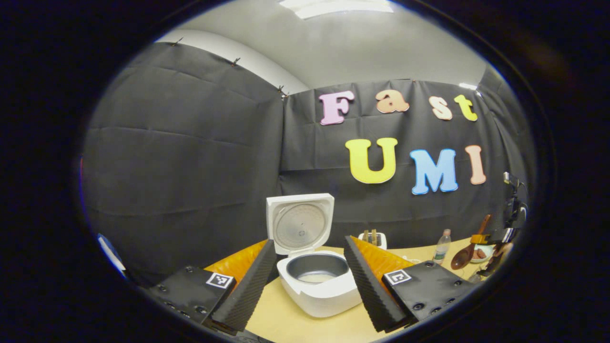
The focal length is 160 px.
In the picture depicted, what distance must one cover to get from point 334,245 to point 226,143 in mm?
1077

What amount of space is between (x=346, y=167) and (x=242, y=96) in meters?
0.992

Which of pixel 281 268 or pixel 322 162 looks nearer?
pixel 281 268

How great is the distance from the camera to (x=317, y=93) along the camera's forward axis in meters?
1.272

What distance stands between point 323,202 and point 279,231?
0.671ft

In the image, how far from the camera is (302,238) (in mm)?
578

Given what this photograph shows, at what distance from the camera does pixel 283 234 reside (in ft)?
1.747

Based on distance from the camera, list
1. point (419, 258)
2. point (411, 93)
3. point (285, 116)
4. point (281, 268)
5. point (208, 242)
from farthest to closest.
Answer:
point (285, 116) > point (411, 93) > point (208, 242) > point (419, 258) > point (281, 268)

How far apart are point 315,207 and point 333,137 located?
0.737 metres

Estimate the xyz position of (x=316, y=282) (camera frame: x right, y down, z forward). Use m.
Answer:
(0.034, 0.390, 0.364)

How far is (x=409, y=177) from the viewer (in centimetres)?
80.8

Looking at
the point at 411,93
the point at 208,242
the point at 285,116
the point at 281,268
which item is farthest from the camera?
the point at 285,116

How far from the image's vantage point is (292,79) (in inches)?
113.86

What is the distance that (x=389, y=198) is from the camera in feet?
2.819

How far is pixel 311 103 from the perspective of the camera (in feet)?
4.202

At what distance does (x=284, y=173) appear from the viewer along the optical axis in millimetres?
1272

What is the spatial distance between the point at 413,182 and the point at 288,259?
0.867 m

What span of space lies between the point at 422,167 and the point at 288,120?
48.09 inches

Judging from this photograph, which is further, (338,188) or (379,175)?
(338,188)

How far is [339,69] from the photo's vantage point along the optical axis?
7.672 ft

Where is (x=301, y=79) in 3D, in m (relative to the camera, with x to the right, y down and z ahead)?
(-0.097, -2.530, 2.972)

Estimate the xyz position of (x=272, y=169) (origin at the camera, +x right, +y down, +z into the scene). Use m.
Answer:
(-0.271, -0.041, 1.221)

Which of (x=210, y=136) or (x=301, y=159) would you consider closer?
(x=210, y=136)
